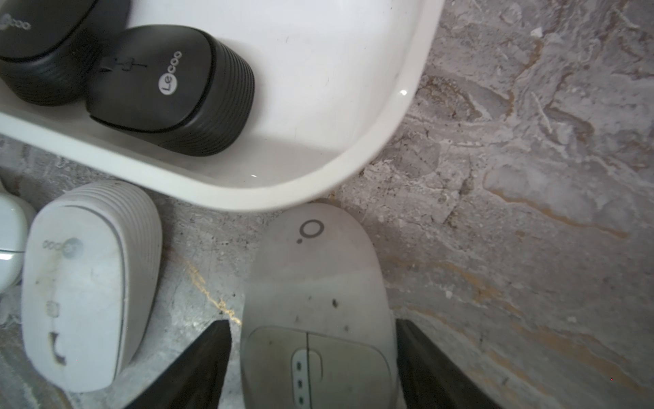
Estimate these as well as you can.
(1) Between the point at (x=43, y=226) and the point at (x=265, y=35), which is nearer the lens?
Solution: The point at (x=43, y=226).
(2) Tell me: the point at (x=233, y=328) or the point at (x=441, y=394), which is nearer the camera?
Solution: The point at (x=441, y=394).
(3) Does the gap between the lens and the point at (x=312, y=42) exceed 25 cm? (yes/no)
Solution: No.
